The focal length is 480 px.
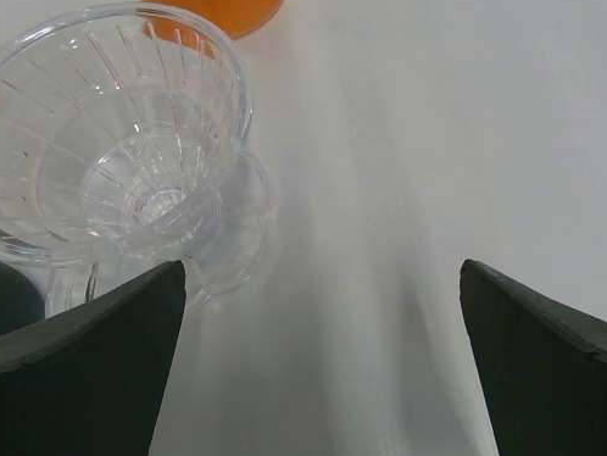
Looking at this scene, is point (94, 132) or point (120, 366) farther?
point (94, 132)

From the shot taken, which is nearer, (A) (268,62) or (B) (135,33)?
(B) (135,33)

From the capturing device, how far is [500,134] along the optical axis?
0.766 ft

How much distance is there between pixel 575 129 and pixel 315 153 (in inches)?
5.17

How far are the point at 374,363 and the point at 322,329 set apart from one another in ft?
0.083

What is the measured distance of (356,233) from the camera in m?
0.217

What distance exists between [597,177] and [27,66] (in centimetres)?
24.9

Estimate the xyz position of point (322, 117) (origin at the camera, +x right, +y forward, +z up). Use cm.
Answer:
(1.0, 24.8, 5.8)

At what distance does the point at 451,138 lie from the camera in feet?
0.771

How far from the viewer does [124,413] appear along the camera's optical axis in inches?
4.30

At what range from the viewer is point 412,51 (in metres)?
0.263

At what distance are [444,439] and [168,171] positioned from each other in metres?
0.174

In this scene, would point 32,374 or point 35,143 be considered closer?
point 32,374

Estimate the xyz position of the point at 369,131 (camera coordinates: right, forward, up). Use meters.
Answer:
(0.034, 0.242, 0.049)

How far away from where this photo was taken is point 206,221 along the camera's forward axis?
0.227 m

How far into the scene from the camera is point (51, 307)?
215mm

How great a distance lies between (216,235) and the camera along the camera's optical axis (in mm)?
223

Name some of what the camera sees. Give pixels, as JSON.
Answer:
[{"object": "clear ribbed dripper", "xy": [99, 144]}]
